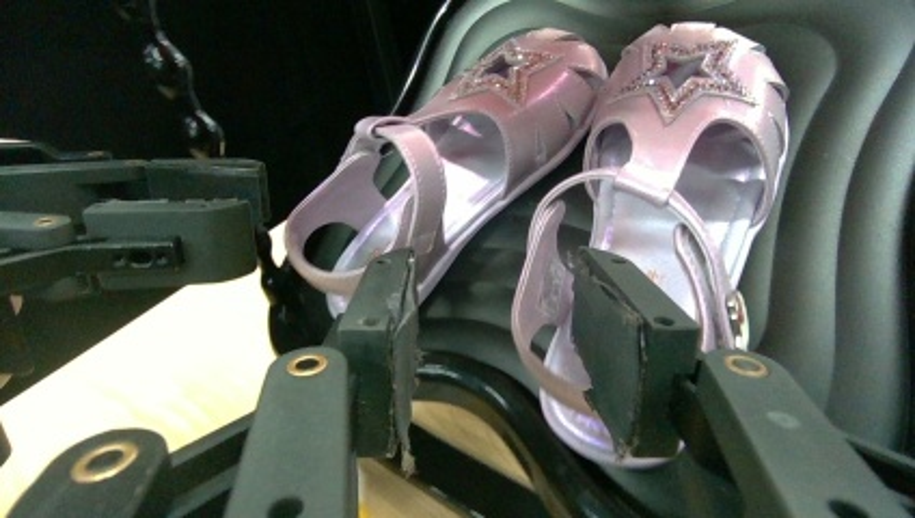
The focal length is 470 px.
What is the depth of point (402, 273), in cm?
9.3
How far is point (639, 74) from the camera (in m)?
0.183
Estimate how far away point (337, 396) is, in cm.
6.3
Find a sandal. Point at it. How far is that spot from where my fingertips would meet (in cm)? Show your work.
Where the fingertips would meet: at (493, 285), depth ≈ 11.2 cm
Sandal: at (503, 124), depth ≈ 19.8 cm
Ahead = object depth − fingertip depth = 19.8 − 11.2 = 8.6 cm
Right of the fingertips ≈ 1.1 cm
Down from the fingertips ≈ -6.3 cm
Total distance = √(ahead² + right² + down²) = √(8.6² + 1.1² + (-6.3)²) = 10.7 cm
